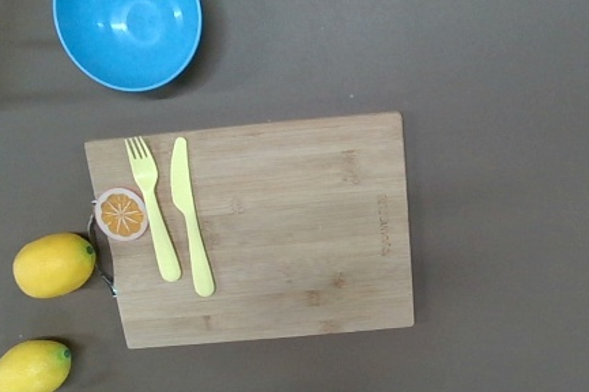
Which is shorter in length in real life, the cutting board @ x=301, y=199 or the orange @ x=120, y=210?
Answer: orange
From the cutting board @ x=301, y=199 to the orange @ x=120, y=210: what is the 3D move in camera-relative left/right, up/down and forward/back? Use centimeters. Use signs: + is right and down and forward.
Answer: [-19.2, +1.1, +0.0]
